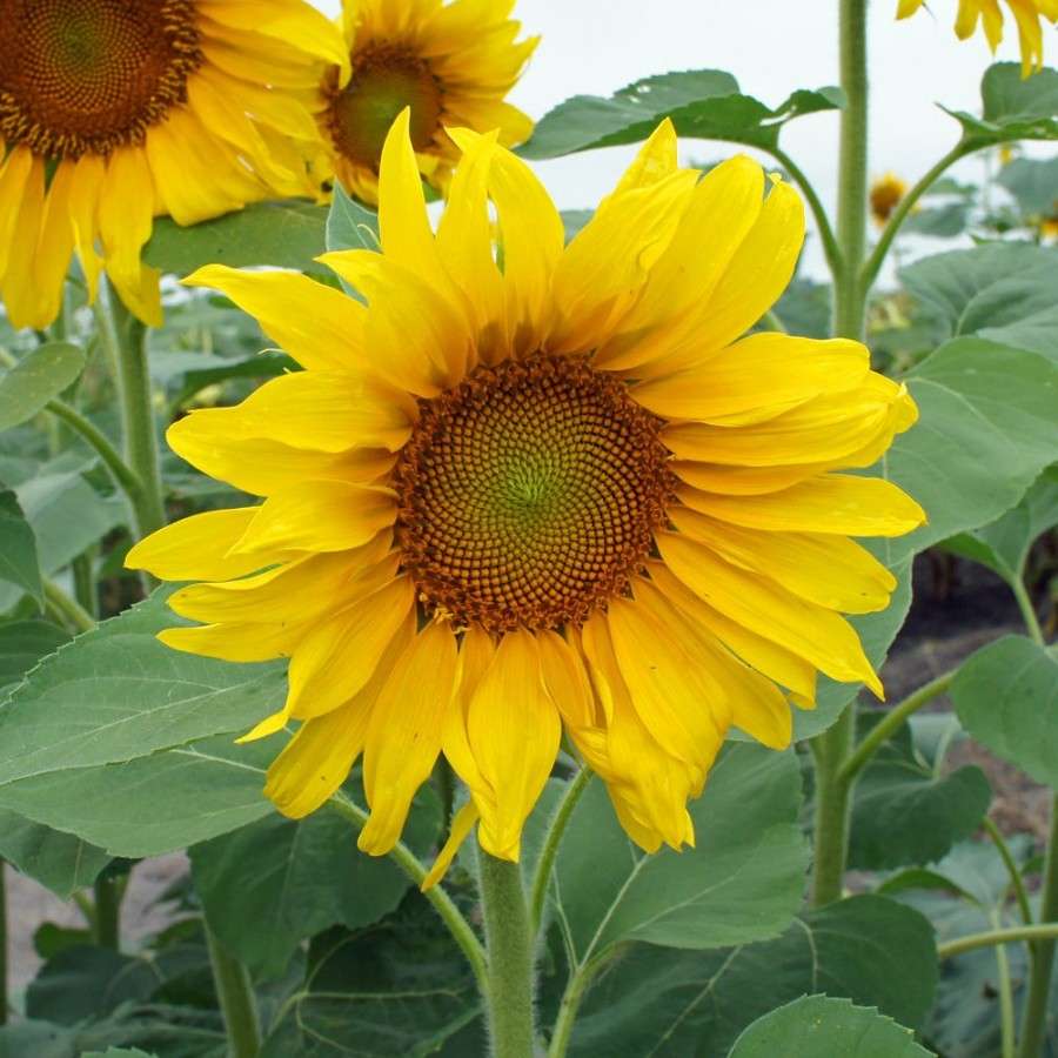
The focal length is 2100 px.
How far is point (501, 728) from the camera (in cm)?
59.7
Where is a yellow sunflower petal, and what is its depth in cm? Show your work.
Position in the image: (821, 507)
Edges: (684, 500), (922, 509)
Apparent size = sqrt((922 - 684)^2 + (509 - 500)^2) = 238 px
True size ≈ 6.8 cm
Distance from the camera = focal length * true size / apparent size = 2100 * 6.8 / 238 = 60.0 cm
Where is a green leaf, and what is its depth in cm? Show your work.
Position in the image: (677, 102)
Edges: (536, 126), (842, 98)
Apparent size = sqrt((842 - 536)^2 + (126 - 98)^2) = 307 px
True size ≈ 12.1 cm
Distance from the camera = focal length * true size / apparent size = 2100 * 12.1 / 307 = 82.8 cm
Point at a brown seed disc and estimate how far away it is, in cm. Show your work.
Position in the image: (529, 494)
Edges: (423, 604), (628, 395)
Apparent size = sqrt((628 - 423)^2 + (604 - 395)^2) = 293 px
True size ≈ 8.9 cm
Distance from the camera = focal length * true size / apparent size = 2100 * 8.9 / 293 = 63.8 cm
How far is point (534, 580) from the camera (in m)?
0.64
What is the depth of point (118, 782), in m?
0.67
